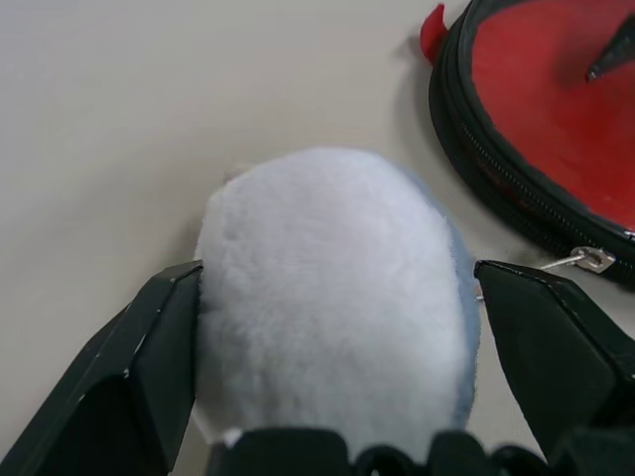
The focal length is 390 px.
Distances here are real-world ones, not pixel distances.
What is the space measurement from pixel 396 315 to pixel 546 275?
33 mm

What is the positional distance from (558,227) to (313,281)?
0.322 feet

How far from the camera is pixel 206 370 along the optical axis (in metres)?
0.078

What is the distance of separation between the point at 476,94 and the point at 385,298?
0.114 m

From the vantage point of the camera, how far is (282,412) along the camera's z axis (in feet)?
0.237

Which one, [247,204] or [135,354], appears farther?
[247,204]

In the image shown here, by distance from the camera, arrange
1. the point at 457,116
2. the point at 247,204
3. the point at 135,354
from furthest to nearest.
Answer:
the point at 457,116 → the point at 247,204 → the point at 135,354

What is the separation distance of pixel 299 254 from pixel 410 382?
1.31 inches

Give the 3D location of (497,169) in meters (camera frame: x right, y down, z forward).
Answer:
(0.064, -0.026, 0.139)

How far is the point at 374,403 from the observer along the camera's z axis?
0.232 ft

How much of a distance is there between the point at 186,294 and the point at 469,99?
12.9 cm

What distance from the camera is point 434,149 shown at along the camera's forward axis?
0.554 feet

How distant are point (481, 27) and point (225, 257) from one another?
168mm

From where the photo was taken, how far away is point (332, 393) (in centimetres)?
7.2

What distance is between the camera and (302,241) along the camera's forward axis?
85 millimetres

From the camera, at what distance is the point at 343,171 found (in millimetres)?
94

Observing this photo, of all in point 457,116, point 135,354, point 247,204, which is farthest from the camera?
point 457,116

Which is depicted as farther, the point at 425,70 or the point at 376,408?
the point at 425,70

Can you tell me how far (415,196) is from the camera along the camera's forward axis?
9.7cm

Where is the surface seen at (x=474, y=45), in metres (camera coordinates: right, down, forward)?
(0.069, -0.087, 0.172)

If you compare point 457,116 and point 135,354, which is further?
point 457,116

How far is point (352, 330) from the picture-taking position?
0.244 ft

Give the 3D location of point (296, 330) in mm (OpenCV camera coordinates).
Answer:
(-4, 17, 76)
